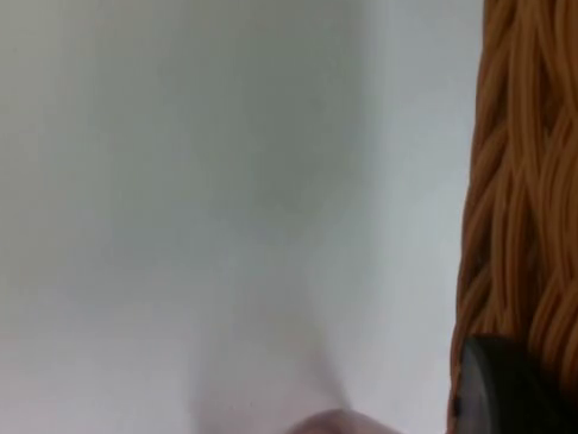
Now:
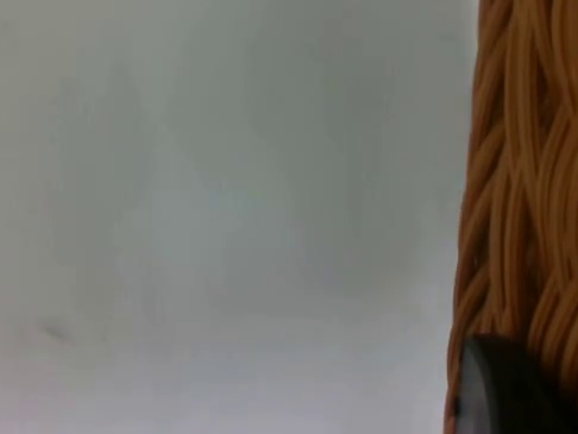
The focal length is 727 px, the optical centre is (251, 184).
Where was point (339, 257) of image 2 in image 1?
[212, 142]
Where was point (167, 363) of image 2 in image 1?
[35, 250]
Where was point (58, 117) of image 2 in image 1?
out of view
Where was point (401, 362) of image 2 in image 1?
[284, 243]
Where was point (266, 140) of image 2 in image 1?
[123, 24]
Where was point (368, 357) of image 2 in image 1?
[249, 240]
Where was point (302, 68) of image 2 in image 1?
out of view
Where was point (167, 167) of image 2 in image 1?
[16, 52]
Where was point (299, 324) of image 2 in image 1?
[174, 209]
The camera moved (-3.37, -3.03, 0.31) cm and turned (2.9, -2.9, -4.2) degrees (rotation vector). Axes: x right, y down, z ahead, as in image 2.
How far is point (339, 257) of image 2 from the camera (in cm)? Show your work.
Same point in image 1: (212, 142)
Lens distortion: small
Without the rotation = (212, 142) rotated by (-2.9, 2.9, 4.2) degrees = (251, 177)
Parallax in x = 251 − 339 = -88 px
Pixels from centre = 251 − 251 = 0 px
Depth = (focal length × move right − pixels from centre × move ahead) ÷ parallax = (727 × (-3.37) − 0 × 0.31) ÷ (-88) = (-2449.99 − 0) ÷ (-88) = -2449.99 ÷ (-88) = 27.8 cm
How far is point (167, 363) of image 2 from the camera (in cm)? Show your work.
Same point in image 1: (35, 250)
Lens distortion: small
Without the rotation = (35, 250) rotated by (-2.9, 2.9, 4.2) degrees = (68, 272)
Parallax in x = 68 − 167 = -99 px
Pixels from centre = 68 − 251 = -183 px
Depth = (focal length × move right − pixels from centre × move ahead) ÷ parallax = (727 × (-3.37) − (-183) × 0.31) ÷ (-99) = (-2449.99 − (-56.73)) ÷ (-99) = -2393.26 ÷ (-99) = 24.2 cm
